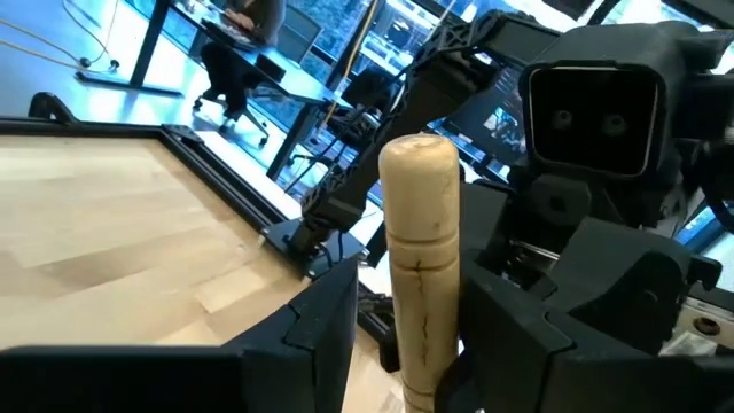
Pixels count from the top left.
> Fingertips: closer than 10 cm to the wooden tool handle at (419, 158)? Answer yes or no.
yes
